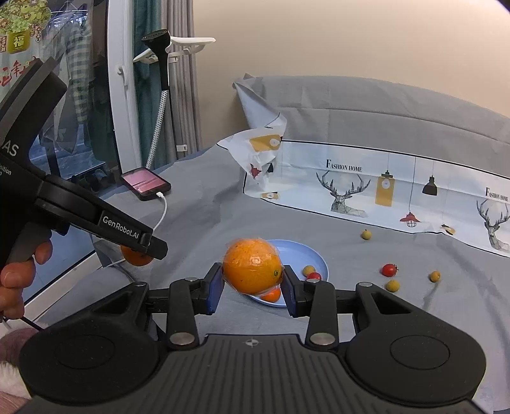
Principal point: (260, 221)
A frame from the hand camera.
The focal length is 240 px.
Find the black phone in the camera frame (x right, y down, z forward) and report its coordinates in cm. (-25.4, -7.4, 50.4)
